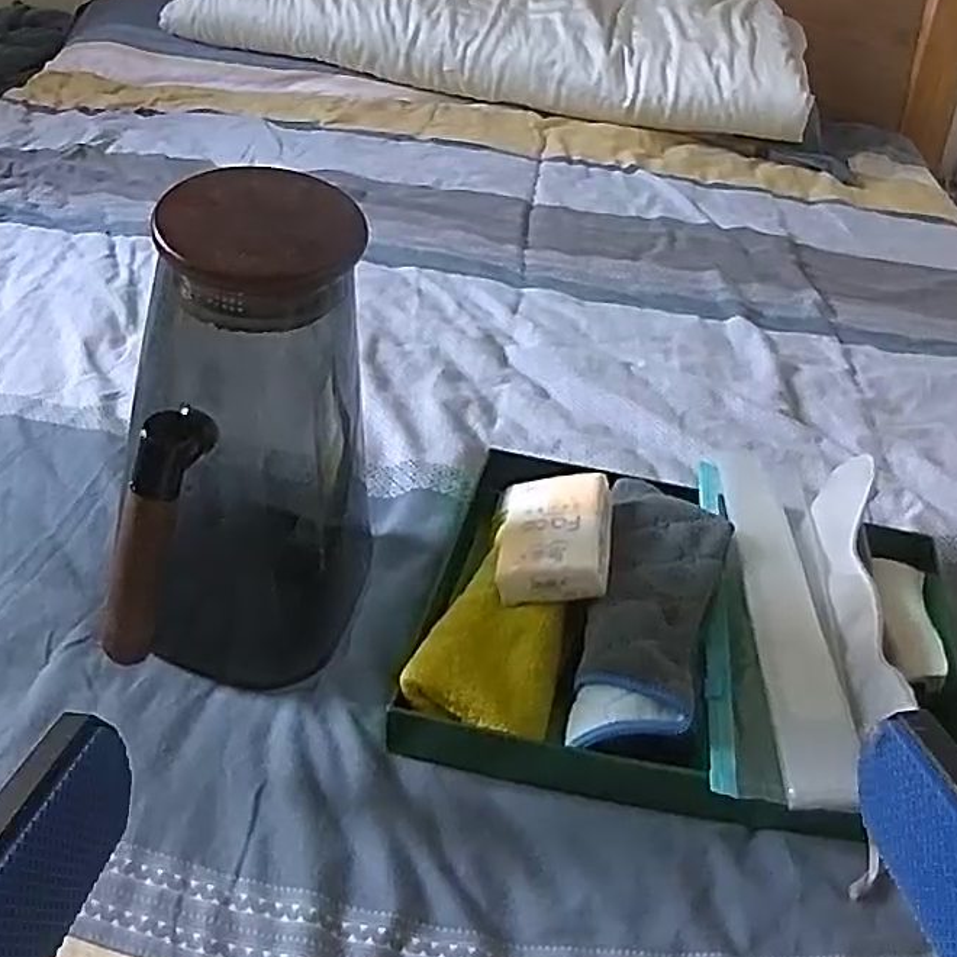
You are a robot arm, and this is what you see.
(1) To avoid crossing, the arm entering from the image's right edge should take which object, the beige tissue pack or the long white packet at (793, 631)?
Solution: the long white packet
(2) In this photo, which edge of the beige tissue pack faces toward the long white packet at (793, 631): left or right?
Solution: right
